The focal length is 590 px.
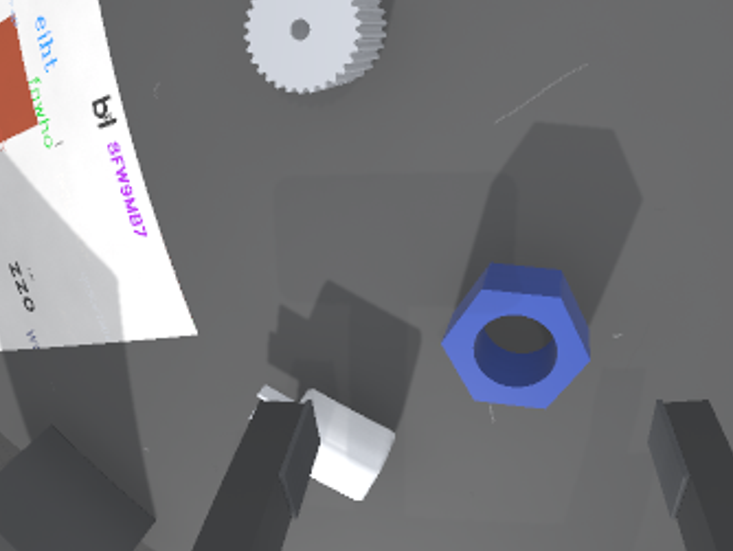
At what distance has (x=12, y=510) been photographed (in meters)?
0.25

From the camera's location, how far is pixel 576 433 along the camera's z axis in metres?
0.20

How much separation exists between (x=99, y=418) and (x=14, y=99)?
0.16 metres

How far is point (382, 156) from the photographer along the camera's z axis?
0.18m

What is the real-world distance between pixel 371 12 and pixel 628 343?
5.09 inches

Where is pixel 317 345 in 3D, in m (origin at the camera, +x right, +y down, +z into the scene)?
(-0.018, 0.025, 0.216)

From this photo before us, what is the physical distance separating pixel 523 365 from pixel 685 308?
0.182 feet

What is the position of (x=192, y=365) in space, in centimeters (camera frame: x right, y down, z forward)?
(-7.3, 3.8, 24.1)

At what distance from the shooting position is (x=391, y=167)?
0.591ft

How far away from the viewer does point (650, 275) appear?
0.548ft

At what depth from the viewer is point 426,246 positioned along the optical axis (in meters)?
0.19

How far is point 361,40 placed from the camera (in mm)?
150

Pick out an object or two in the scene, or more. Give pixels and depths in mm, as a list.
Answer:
- nut (510, 367): 184 mm
- gear (328, 29): 146 mm
- plug (343, 444): 204 mm

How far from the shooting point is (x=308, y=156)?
0.19 m
